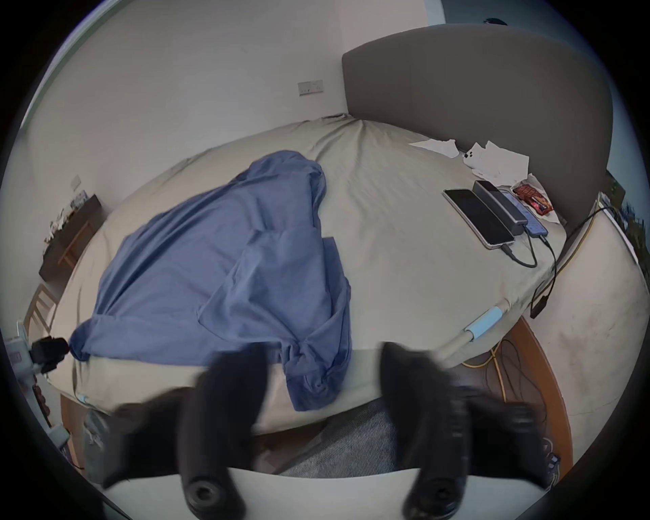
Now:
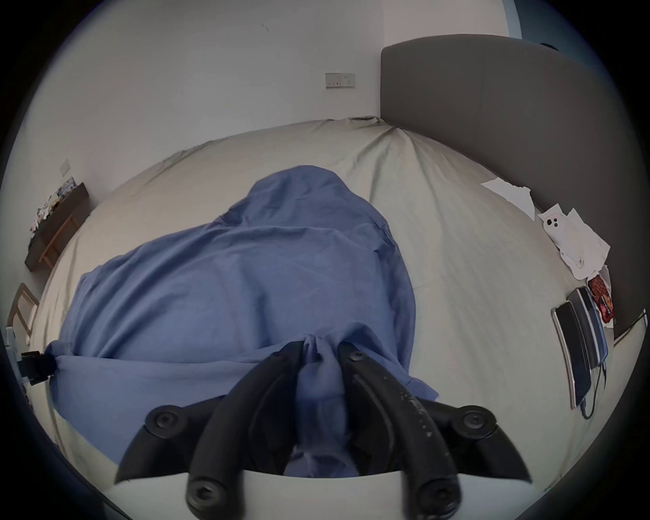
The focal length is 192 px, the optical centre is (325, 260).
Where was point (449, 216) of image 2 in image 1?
[366, 160]
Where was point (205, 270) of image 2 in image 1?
[229, 197]
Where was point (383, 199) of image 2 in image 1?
[325, 159]
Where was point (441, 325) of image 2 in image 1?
[341, 194]
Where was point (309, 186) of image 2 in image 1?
[283, 158]
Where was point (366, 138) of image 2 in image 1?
[329, 129]
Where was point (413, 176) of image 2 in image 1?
[351, 146]
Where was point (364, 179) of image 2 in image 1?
[316, 152]
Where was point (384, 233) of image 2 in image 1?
[317, 169]
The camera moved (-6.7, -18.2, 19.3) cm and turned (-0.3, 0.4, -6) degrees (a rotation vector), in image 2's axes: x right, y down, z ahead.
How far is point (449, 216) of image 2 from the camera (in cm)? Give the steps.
In image 1: (366, 160)
Lens distortion: too large to triangulate
Estimated depth ≈ 26.0 cm
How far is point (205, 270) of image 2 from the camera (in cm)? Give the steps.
In image 1: (229, 197)
Lens distortion: too large to triangulate
Estimated depth ≈ 19.6 cm
